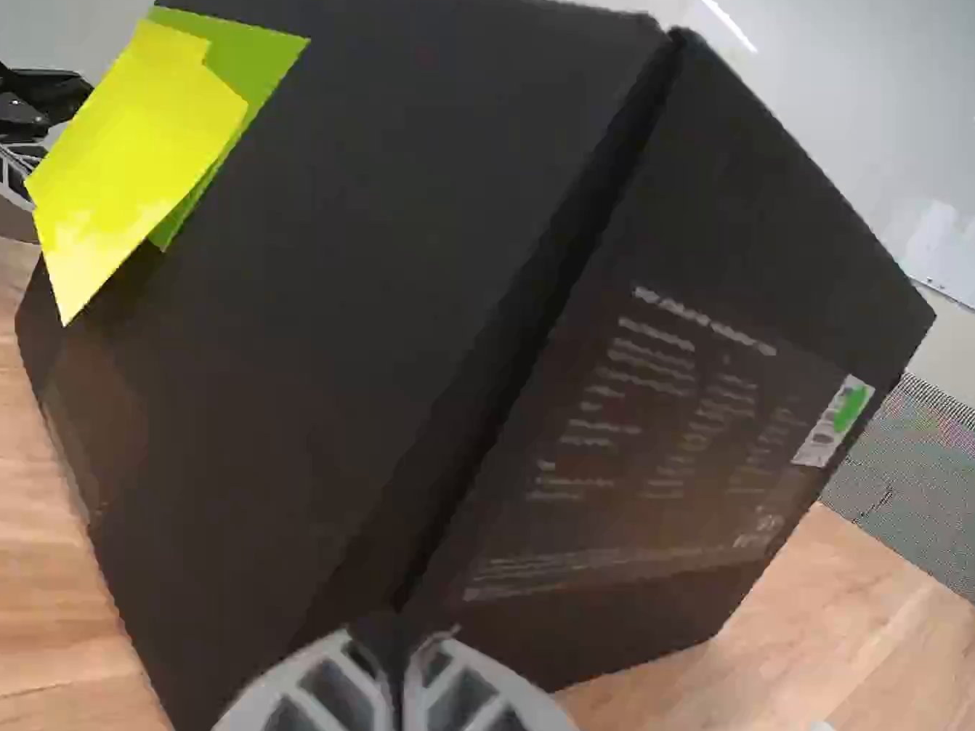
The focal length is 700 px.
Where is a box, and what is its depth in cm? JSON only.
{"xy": [516, 336], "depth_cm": 10.9}
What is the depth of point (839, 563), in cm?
49.5
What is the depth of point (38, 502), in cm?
18.8
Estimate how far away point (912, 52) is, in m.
1.986
